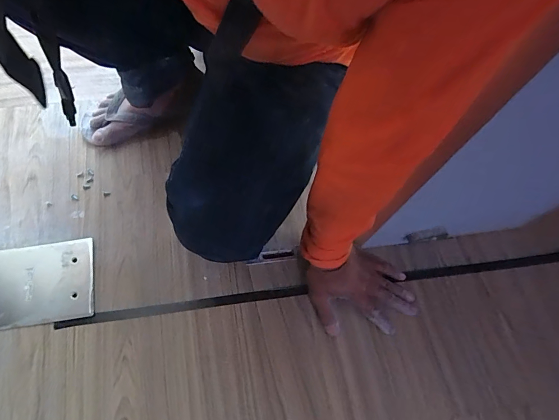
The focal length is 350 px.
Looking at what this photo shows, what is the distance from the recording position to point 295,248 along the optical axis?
605 millimetres

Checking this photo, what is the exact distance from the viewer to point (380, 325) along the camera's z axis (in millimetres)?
560

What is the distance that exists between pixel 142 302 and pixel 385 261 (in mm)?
398

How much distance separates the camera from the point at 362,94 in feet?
1.059

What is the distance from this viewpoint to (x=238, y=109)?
0.468 metres

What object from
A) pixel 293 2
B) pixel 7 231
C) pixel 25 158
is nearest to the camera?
pixel 293 2

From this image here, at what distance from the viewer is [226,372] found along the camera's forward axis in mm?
496

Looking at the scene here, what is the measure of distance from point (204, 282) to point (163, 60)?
1.153 feet

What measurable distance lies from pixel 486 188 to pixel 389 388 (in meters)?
0.378

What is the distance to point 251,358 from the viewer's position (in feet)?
1.674

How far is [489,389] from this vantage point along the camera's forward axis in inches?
21.50

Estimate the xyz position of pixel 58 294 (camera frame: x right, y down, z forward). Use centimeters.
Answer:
(-34.4, 13.0, 49.9)

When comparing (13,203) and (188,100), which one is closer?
(13,203)

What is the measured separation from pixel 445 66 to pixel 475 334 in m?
0.477

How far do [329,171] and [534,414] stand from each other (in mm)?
495

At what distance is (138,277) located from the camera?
53.5cm

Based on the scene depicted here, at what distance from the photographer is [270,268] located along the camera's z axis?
0.581 m

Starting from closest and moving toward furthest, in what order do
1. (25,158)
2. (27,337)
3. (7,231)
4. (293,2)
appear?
1. (293,2)
2. (27,337)
3. (7,231)
4. (25,158)

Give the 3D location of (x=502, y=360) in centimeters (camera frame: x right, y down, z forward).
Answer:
(33.3, 23.0, 57.3)

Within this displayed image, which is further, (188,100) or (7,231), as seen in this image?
(188,100)

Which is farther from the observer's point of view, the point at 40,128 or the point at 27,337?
the point at 40,128

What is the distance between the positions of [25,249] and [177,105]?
14.85 inches

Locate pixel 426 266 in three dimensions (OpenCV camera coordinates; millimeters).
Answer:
(244, 98, 632)
